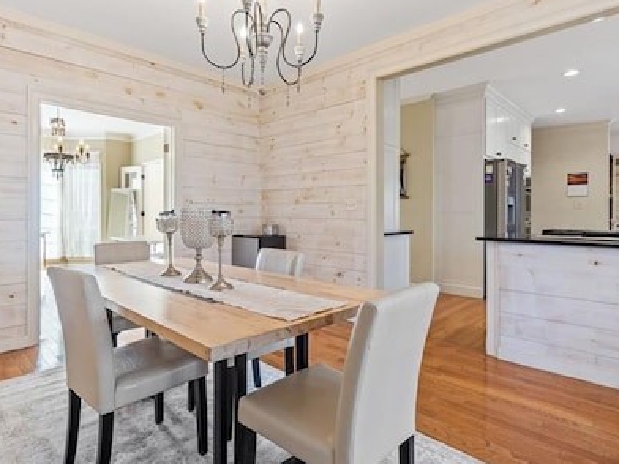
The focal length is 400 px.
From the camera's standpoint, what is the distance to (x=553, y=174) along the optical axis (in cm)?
731

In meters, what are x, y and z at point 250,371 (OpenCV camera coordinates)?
(-0.39, 0.91, 2.66)

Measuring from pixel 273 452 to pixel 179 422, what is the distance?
1.80 ft

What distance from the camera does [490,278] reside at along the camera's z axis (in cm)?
300

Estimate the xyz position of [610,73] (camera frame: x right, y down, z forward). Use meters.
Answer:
(3.16, -1.68, 4.31)

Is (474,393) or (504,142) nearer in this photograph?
(474,393)

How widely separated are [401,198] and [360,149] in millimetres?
1971

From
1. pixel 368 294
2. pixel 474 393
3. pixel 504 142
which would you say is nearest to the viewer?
pixel 368 294

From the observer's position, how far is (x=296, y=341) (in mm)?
1958

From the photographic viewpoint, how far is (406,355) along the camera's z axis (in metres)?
1.25

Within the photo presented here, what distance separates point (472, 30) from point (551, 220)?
5677 millimetres

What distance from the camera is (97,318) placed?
4.59 ft

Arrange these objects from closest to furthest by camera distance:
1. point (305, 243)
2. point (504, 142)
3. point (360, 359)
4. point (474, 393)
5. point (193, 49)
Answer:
point (360, 359), point (474, 393), point (193, 49), point (305, 243), point (504, 142)

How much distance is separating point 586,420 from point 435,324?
5.40ft

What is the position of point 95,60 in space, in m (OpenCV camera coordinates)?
(-1.80, -1.44, 3.26)

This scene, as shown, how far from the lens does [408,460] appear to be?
1.36 meters

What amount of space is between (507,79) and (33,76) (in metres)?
4.60

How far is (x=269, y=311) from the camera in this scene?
1.46 meters

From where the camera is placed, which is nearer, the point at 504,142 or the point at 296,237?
the point at 296,237

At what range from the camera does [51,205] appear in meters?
7.40

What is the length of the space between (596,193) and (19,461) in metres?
8.07

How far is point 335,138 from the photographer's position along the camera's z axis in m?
3.85

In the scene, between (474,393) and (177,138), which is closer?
(474,393)
